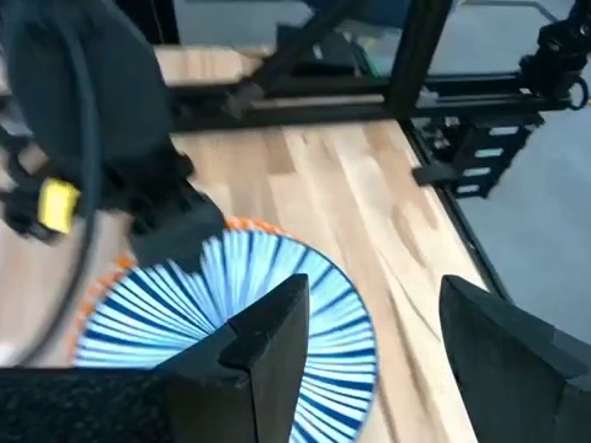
Please give distance of the surface at 245,277 from the surface at 385,388. (in centimetres) The 3D distance between the surface at 245,277 and the surface at 385,388 comes to 15.0 centimetres.
Judge whether the surface at 185,251 lies more than 60 centimetres away from the camera. Yes or no? No
Report the depth value at the surface at 164,167. (in centimetres) Along the camera's viewing axis, the surface at 164,167 is 27.9 centimetres out.
camera to the surface at 385,388 distance pls
(in centimetres) From the lens, the surface at 385,388 is about 32.0 centimetres away.
the depth at the surface at 291,153? (in centimetres) The estimated depth of the surface at 291,153 from the camera is 48.0 centimetres.
What is the distance between the camera and the surface at 245,277? (in centimetres) From the lens, the surface at 245,277 is about 35.1 centimetres away.
How long would a straight line from the surface at 185,251 to the surface at 515,277 be? (in centimetres) Between the surface at 185,251 and the surface at 515,277, the distance is 121.3 centimetres.
Give me the range from the camera to the surface at 219,420. (in centimetres) The range from the camera to the surface at 219,420 is 5.2 centimetres.
